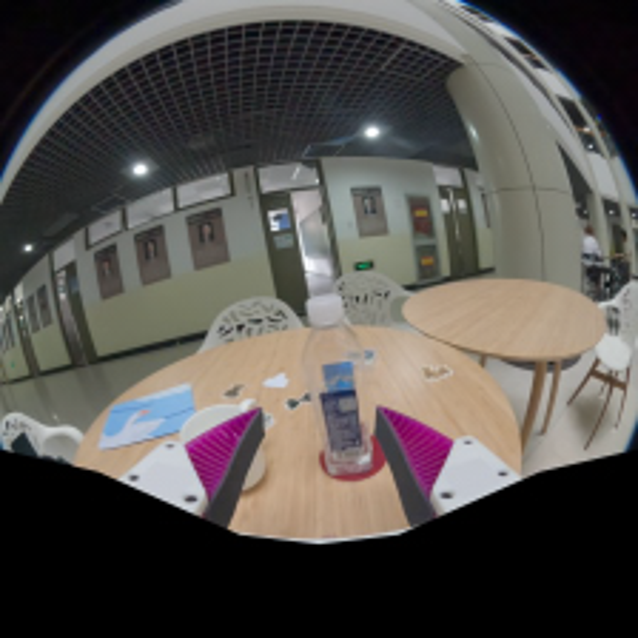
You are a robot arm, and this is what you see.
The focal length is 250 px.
Let me know the depth of the spot at 405,348. Measure in meters. Roughly 0.58 meters.
Let me know the depth of the spot at 249,197. Measure in meters. Roughly 3.47 meters.
Let me know the depth of the spot at 397,155. Measure in meters. Roughly 3.63 meters.
Let me know the depth of the spot at 340,106. Measure in meters. Roughly 1.89 meters.
Let me know the depth of the spot at 118,328. Measure in meters. Roughly 3.30 meters.
Let me know the depth of the spot at 368,254. Measure in meters. Roughly 4.20 meters.
How far away from the viewer does the spot at 121,212 sit? Measure in meters. Roughly 2.84 meters.
